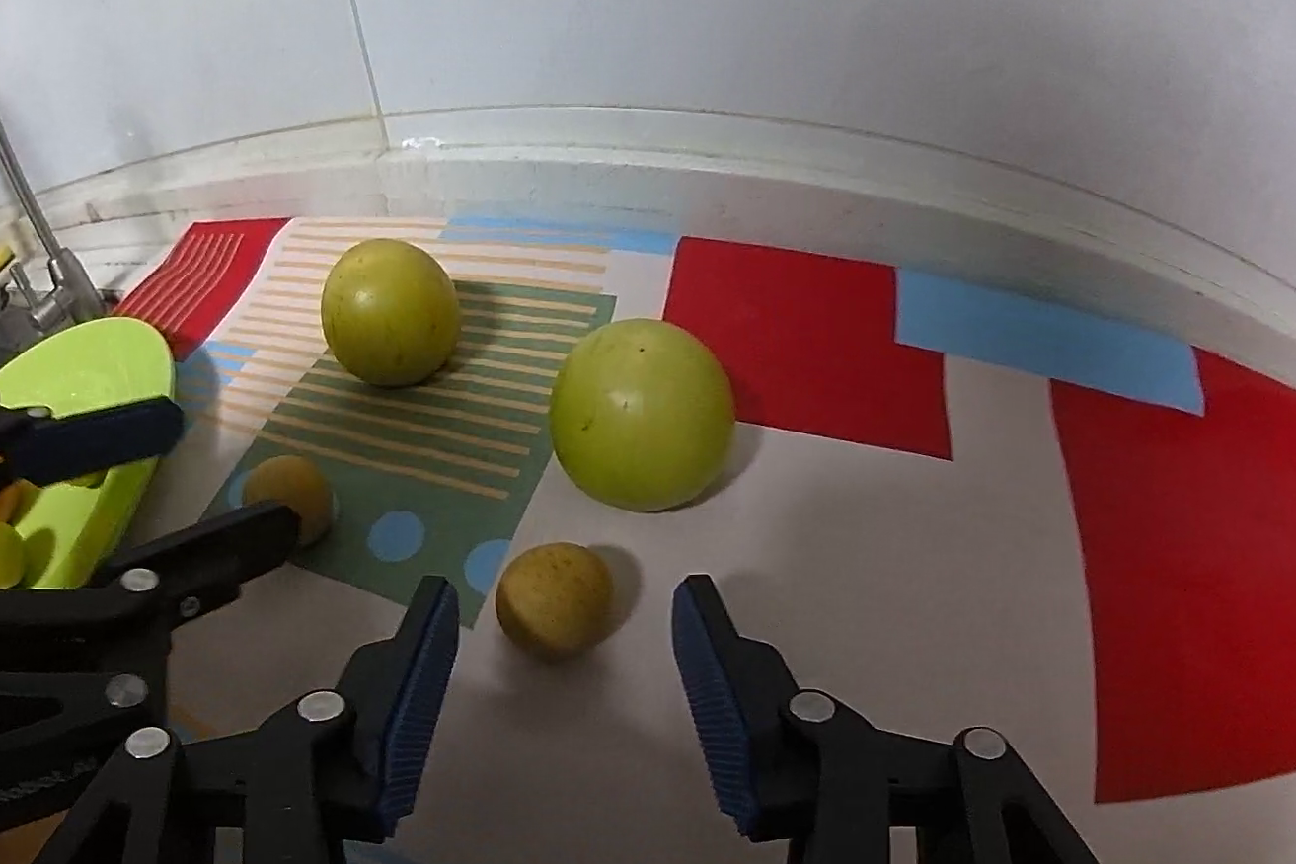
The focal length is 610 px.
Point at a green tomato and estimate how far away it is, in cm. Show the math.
Position in the image: (641, 400)
Endpoints: (642, 319), (642, 510)
Size in pixels = 510 - 319 = 191 px
Actual size ~ 4.8 cm
Depth = focal length * actual size / size in pixels = 610 * 4.8 / 191 = 15.3 cm
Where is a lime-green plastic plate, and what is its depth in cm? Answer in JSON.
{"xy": [109, 359], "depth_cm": 22.4}
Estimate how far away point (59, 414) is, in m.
0.218
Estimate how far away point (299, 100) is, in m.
0.259
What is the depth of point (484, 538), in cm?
16.3
